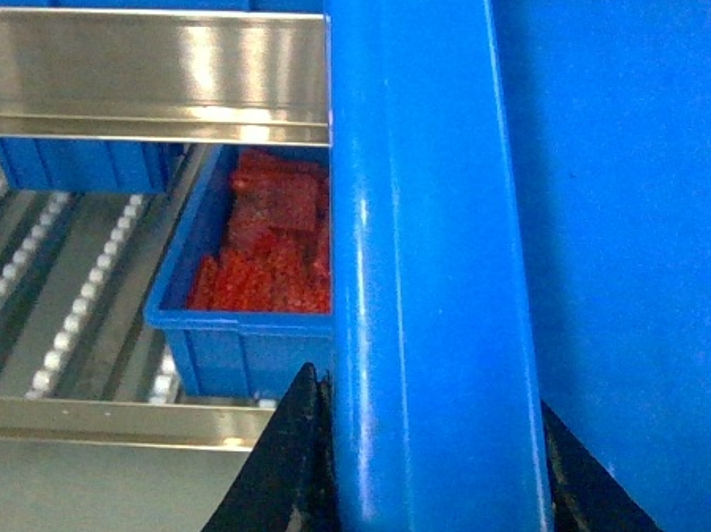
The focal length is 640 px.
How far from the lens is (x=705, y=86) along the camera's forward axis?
267 millimetres

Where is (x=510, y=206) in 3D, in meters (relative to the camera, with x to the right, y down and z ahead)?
(0.018, -0.007, 0.076)

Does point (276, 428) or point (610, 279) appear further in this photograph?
point (610, 279)

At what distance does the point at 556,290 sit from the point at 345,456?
159mm

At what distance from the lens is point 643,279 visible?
24.4cm

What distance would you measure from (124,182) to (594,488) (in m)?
1.134

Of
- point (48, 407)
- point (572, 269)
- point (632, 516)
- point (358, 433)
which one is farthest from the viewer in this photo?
point (48, 407)

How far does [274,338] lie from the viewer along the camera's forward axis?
78.0 centimetres

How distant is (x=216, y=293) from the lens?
87.6 centimetres

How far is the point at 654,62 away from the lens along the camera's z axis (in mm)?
268

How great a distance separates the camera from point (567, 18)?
0.271 metres

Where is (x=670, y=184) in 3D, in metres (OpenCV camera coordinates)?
(0.125, -0.032, 0.253)

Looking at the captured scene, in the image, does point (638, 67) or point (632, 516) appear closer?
point (632, 516)

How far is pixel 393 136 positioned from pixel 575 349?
0.161 metres

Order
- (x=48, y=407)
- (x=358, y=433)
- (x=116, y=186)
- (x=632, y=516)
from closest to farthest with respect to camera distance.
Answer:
(x=632, y=516) → (x=358, y=433) → (x=48, y=407) → (x=116, y=186)

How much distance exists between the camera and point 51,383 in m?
0.891

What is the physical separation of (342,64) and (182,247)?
2.586 feet

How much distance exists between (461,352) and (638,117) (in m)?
0.225

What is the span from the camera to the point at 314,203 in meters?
1.061

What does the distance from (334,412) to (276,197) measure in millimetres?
1007

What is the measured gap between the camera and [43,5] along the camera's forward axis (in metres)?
0.426

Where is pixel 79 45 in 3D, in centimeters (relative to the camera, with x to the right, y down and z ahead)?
(-19.7, -15.8, 44.9)

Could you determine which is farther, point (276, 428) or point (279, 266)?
point (279, 266)
